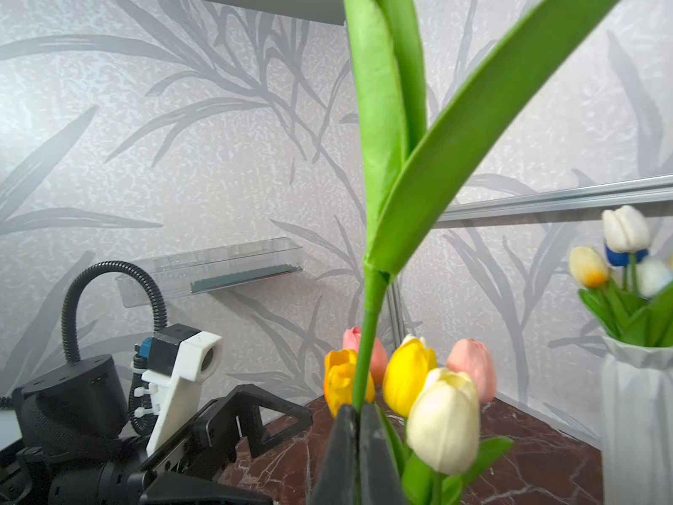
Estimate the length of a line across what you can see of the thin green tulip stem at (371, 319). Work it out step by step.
Actual span ~ 3.9 cm
Edge pixels: (364, 400), (376, 271)
Apparent span = sqrt((376 - 364)**2 + (400 - 271)**2) = 130 px
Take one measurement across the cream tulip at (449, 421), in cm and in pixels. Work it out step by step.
Actual span ~ 3.2 cm
Edge pixels: (410, 413), (479, 428)
Apparent span = sqrt((479 - 410)**2 + (428 - 413)**2) = 71 px
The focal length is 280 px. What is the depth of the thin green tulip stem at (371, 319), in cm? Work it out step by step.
Distance from the camera = focal length * actual span / apparent span = 280 * 3.9 / 130 = 8.4 cm
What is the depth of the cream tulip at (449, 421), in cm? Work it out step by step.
Distance from the camera = focal length * actual span / apparent span = 280 * 3.2 / 71 = 12.6 cm
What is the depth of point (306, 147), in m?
0.79
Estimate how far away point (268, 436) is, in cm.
30.1
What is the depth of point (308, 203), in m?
0.80
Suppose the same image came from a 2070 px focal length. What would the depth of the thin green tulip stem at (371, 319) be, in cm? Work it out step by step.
Distance from the camera = focal length * actual span / apparent span = 2070 * 3.9 / 130 = 62.1 cm
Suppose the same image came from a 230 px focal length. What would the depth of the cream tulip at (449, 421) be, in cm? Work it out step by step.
Distance from the camera = focal length * actual span / apparent span = 230 * 3.2 / 71 = 10.4 cm
